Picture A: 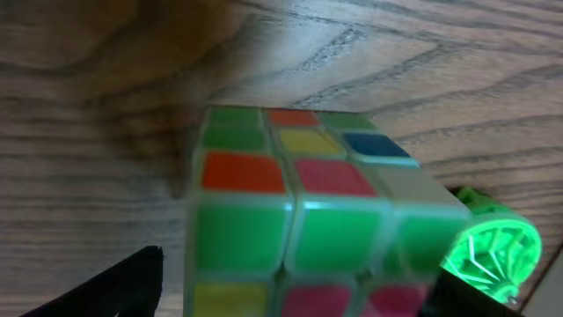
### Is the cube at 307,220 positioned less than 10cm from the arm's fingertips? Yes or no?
yes

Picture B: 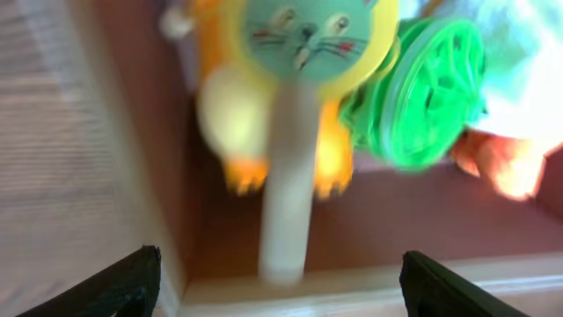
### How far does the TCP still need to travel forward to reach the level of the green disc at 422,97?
Around 2.2cm forward.

